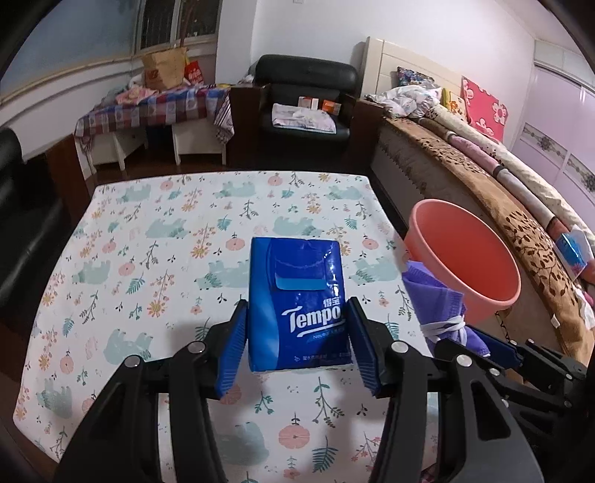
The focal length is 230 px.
Which border of the frame, left or right, lies furthest from the pink bin at 457,247?
[A] left
[B] right
Answer:
[A] left
Would pulling the purple cloth at 437,302 to the left bring it closer to the centre of the photo?
[A] yes
[B] no
Answer:
[A] yes
